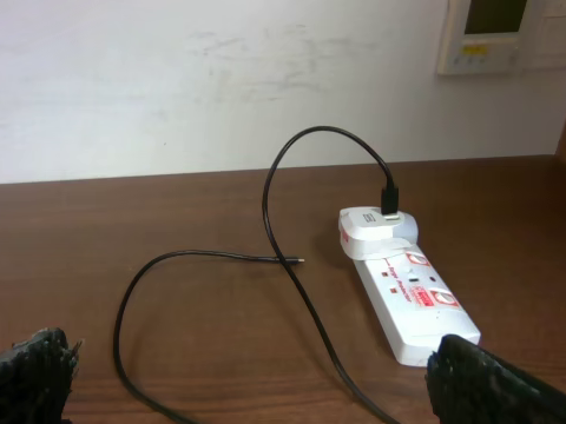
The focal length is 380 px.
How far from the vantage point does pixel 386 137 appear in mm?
625

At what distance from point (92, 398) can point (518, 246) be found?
17.55 inches

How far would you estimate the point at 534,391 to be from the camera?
0.068m

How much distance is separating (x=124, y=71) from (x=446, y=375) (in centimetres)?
56.3

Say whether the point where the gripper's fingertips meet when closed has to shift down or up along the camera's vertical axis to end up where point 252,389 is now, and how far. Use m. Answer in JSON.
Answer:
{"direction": "down", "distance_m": 0.096}

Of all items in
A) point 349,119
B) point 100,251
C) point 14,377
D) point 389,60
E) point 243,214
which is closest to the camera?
point 14,377

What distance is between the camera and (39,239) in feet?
1.458

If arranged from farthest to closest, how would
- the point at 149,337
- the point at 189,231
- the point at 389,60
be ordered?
the point at 389,60 > the point at 189,231 > the point at 149,337

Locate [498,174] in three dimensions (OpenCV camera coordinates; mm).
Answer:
(328, -57, 609)

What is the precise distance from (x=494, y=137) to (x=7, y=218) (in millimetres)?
746

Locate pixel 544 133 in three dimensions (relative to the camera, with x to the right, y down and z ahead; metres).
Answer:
(0.428, -0.129, 0.657)

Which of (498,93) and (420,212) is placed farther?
(498,93)

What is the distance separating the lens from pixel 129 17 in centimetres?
49.6

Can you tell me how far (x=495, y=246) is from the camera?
441 millimetres

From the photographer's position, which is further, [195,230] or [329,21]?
[329,21]

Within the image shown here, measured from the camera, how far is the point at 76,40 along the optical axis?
0.501 meters

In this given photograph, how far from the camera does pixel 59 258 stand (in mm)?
412

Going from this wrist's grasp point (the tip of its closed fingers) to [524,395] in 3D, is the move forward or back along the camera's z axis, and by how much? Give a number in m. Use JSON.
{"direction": "back", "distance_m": 0.026}

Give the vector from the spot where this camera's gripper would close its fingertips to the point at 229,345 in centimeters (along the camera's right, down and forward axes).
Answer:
(-3.7, 7.6, 22.0)

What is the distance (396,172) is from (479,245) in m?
0.202

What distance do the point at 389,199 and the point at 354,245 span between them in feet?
0.184

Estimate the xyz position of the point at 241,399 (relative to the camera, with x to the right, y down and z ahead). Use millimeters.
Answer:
(-30, 135, 272)

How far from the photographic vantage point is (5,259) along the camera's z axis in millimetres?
408

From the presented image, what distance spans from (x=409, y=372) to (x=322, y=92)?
0.413 meters

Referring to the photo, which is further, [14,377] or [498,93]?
[498,93]

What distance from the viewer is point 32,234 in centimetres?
45.5

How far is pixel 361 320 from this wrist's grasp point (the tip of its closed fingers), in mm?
266
